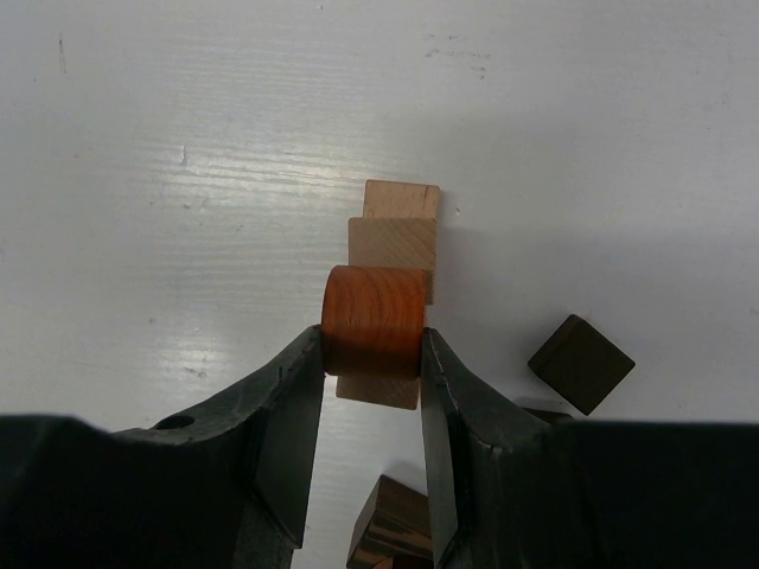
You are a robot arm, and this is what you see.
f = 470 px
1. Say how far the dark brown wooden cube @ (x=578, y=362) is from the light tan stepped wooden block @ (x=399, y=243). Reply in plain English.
Close to 93 mm.
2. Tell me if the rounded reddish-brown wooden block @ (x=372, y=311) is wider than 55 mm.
no
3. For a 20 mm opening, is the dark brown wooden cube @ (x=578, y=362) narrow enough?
no
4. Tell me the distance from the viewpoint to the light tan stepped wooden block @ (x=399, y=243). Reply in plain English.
Roughly 159 mm from the viewpoint.
